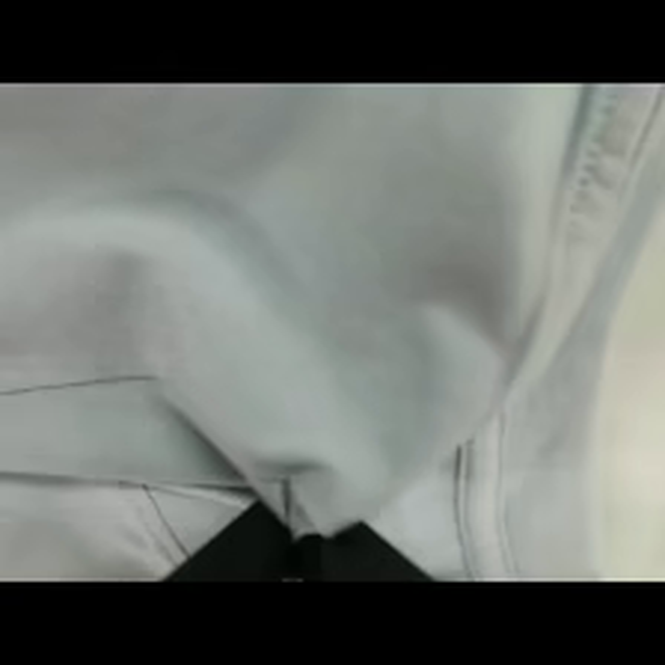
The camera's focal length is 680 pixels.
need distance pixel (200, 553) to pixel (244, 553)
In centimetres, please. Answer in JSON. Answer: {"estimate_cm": 0.9}
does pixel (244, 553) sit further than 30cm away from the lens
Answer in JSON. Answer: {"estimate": false}
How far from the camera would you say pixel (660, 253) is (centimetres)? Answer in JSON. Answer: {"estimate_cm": 15.2}
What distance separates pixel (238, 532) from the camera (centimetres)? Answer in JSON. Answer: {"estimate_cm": 15.4}
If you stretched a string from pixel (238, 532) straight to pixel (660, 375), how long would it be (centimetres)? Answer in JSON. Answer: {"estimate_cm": 10.6}
